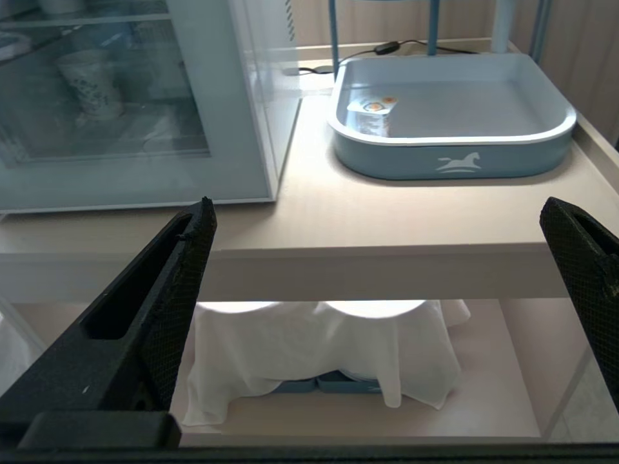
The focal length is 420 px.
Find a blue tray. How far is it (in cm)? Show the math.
Pixel: (455, 154)
Edges: (327, 121), (574, 110)
Span in pixels = √((574 − 327)² + (121 − 110)²) = 247 px
Real span ≈ 33.5 cm
Depth = focal length × real span ÷ span in pixels = 420 × 33.5 ÷ 247 = 57.0 cm
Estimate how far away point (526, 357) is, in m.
0.836
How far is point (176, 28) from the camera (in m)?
0.399
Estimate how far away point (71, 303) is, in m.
0.554
